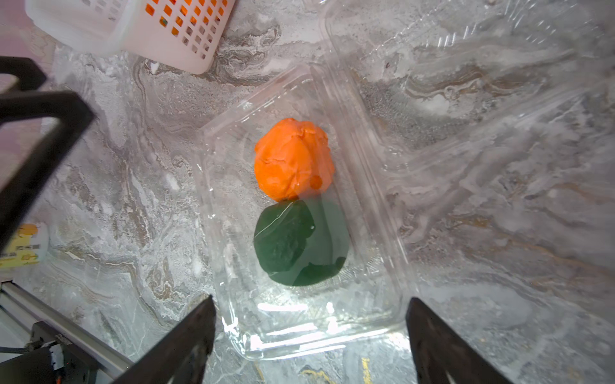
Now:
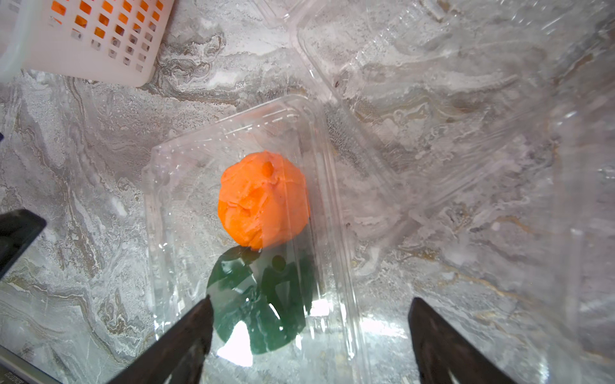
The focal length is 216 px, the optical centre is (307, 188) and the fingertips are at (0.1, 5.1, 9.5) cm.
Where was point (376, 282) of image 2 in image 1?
[425, 249]
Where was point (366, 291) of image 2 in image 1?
[414, 257]
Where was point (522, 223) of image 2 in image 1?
[581, 190]
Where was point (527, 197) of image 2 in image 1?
[586, 164]
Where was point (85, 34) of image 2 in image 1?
[169, 21]
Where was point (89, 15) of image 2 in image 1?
[174, 5]
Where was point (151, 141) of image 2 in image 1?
[205, 122]
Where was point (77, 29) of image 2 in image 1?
[164, 17]
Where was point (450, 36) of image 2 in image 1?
[503, 16]
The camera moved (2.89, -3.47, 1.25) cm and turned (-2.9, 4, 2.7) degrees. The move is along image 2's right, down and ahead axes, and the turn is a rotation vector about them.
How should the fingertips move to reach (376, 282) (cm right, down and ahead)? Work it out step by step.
Match in image 1: (425, 249)
Lens distortion: small
Corrected for the turn = (425, 249) rotated by (2.9, -4, -2.7) degrees = (407, 230)
Parallax in y = 230 − 282 = -52 px
Pixels from centre = 230 − 188 = 42 px
Depth = (focal length × move down − pixels from centre × move ahead) ÷ parallax = (216 × (-3.47) − 42 × 1.25) ÷ (-52) = (-749.52 − 52.5) ÷ (-52) = -802.02 ÷ (-52) = 15.4 cm
Right of the camera ≈ 5.0 cm
Down from the camera ≈ 6.3 cm
From the fingertips = (right, down, depth) − fingertips = (5.0, 6.3, 15.4) − (0.1, 5.1, 9.5) = (4.9, 1.2, 5.9) cm
If I closed now, would that point be between the fingertips? no
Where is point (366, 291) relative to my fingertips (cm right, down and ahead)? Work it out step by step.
Match in image 1: (414, 257)
Lens distortion: small
Corrected for the turn = (414, 257) rotated by (2.9, -4, -2.7) degrees = (397, 239)
Parallax in y = 239 − 291 = -52 px
Pixels from centre = 239 − 188 = 51 px
Depth = (focal length × move down − pixels from centre × move ahead) ÷ parallax = (216 × (-3.47) − 51 × 1.25) ÷ (-52) = (-749.52 − 63.75) ÷ (-52) = -813.27 ÷ (-52) = 15.6 cm
Right of the camera ≈ 4.3 cm
Down from the camera ≈ 7.0 cm
From the fingertips = (right, down, depth) − fingertips = (4.3, 7.0, 15.6) − (0.1, 5.1, 9.5) = (4.2, 1.9, 6.1) cm
If I closed now, would that point be between the fingertips? no
